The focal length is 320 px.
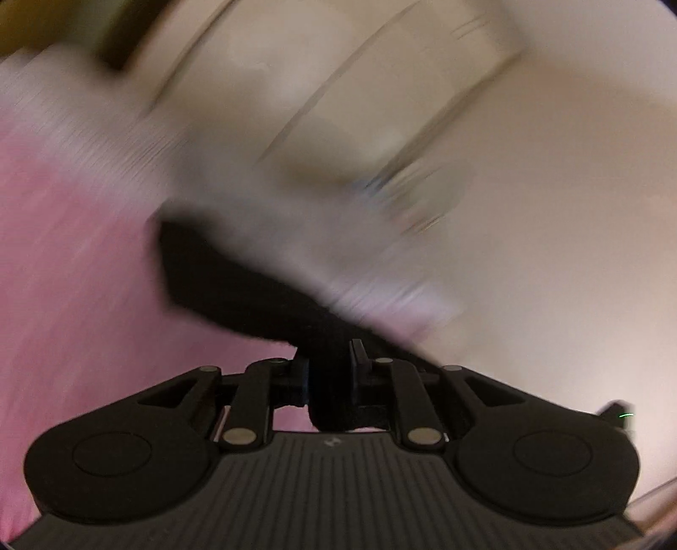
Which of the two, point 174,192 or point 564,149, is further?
point 564,149

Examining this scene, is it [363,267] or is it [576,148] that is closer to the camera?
[363,267]

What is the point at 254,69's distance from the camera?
178.0 centimetres

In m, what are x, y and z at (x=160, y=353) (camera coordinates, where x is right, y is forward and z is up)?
(-0.338, 0.537, -0.164)

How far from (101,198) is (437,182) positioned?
6.575 ft

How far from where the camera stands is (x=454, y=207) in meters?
1.87

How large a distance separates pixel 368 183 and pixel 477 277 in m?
1.28

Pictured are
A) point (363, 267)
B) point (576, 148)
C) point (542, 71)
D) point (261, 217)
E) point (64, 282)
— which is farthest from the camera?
point (542, 71)

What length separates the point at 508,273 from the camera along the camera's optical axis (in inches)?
55.85

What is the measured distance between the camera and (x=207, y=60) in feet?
5.42

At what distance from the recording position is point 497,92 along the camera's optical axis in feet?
6.04

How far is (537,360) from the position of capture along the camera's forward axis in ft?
3.77

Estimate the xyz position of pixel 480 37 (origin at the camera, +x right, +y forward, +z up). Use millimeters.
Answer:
(1144, 1726, 1799)

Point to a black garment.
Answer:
[228,279]

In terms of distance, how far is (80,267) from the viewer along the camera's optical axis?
49.8 centimetres

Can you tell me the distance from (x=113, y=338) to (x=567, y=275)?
5.498 feet

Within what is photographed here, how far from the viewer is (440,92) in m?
2.10

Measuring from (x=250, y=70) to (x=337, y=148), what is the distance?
90.8cm
